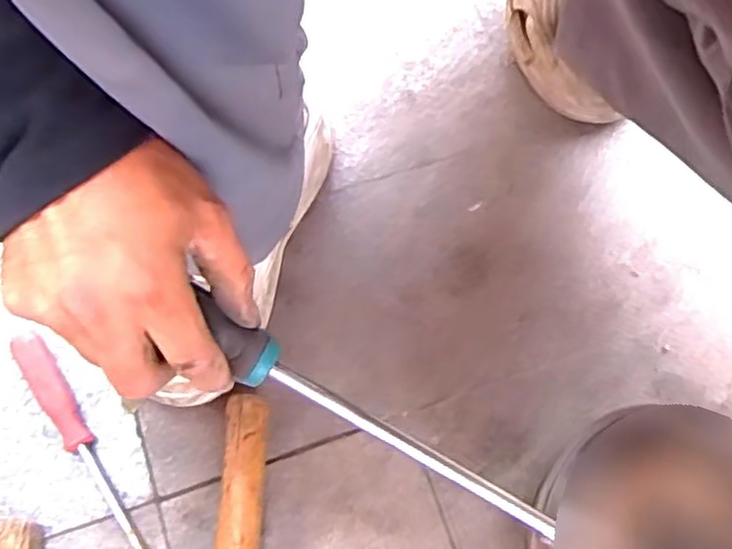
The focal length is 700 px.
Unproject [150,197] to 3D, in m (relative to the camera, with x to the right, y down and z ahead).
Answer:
(-0.090, -0.032, 0.292)

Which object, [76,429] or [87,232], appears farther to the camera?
[76,429]

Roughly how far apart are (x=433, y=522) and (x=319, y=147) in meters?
0.314

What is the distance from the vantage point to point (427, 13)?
672mm

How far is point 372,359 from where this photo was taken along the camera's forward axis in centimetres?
56.0

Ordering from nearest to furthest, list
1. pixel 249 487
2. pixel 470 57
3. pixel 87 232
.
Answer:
pixel 87 232 < pixel 249 487 < pixel 470 57

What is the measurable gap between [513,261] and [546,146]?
121 mm

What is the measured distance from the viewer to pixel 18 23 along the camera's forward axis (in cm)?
27.7

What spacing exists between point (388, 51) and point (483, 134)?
0.120 meters

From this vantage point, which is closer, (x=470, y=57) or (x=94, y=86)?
(x=94, y=86)

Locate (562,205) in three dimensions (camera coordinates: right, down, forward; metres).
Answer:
(0.175, -0.061, 0.622)

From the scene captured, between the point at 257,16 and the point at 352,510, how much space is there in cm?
36.3

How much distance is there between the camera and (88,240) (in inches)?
11.16

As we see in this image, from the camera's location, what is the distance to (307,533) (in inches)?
20.39

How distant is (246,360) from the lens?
1.125ft

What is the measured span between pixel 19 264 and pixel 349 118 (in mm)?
391

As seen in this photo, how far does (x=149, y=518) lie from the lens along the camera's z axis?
514 mm

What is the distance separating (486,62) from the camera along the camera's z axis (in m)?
0.664

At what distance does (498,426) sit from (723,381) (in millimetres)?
191

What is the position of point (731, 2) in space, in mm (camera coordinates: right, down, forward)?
(183, -136, 353)

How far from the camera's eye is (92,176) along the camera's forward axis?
0.290 meters

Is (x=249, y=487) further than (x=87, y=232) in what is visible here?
Yes

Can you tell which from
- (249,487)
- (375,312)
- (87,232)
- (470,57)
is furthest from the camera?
(470,57)
